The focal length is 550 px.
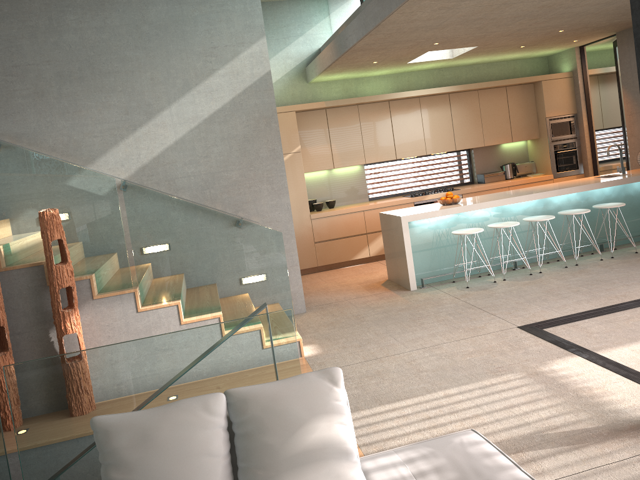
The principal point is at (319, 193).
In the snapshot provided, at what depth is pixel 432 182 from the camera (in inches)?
379

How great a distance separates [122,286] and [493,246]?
178 inches

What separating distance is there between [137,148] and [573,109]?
23.5 ft

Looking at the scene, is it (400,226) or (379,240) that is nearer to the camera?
(400,226)

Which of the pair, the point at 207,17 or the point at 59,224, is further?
the point at 207,17

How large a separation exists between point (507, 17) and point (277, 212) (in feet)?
10.9

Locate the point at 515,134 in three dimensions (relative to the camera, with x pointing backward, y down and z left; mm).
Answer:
(-9356, -999, -3319)

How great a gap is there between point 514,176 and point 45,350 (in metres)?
7.73

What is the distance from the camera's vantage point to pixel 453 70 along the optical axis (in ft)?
31.1

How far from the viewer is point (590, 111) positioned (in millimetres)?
9230

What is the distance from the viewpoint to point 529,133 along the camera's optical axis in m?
9.41

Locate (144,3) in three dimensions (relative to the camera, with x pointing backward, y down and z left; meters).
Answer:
(-5.84, -2.01, 1.86)

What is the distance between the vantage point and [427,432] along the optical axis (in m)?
3.29

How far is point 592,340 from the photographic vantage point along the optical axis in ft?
14.3

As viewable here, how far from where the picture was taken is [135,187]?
460 centimetres

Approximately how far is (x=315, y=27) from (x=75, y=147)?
15.1 feet

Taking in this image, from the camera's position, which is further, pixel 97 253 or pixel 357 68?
pixel 357 68

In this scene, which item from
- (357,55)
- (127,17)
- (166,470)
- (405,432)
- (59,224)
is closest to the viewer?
(166,470)

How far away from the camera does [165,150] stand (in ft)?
19.4

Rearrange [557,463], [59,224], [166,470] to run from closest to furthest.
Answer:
[166,470], [557,463], [59,224]

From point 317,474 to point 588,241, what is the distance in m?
6.37

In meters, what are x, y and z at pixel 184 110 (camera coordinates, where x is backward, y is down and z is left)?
(-5.96, -0.90, 1.46)

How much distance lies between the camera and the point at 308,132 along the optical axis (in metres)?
8.57
